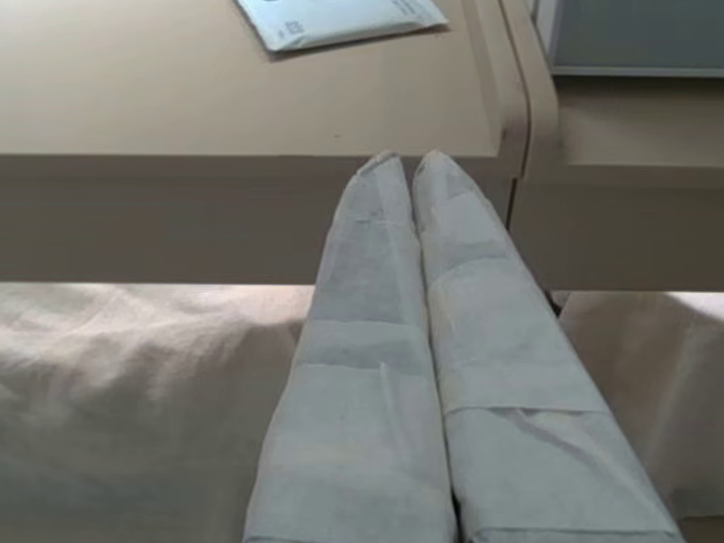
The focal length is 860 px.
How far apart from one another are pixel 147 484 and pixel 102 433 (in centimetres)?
6.3

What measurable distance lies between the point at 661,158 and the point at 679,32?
0.07m

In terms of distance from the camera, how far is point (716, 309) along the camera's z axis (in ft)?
2.40

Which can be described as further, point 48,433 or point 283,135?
point 48,433

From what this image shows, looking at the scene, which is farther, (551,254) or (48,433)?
(48,433)

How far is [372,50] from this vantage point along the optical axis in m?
0.54

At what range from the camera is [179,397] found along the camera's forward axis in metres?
0.75

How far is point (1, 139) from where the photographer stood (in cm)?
45.8

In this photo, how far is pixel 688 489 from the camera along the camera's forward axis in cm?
81.4

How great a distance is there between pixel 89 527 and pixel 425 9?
21.86 inches

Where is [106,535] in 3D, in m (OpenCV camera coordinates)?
(-0.236, 0.242, 0.803)

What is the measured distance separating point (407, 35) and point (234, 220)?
0.565ft

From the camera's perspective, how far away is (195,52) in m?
0.53

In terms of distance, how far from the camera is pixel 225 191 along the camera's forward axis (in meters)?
0.47

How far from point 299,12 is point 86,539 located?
0.53 metres

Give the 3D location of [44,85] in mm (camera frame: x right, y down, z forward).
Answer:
(-187, -109, 501)

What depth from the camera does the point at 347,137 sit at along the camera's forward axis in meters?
0.47

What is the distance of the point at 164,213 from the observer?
0.48m

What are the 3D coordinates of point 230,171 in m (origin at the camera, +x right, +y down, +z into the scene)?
(-0.070, -0.053, 0.458)
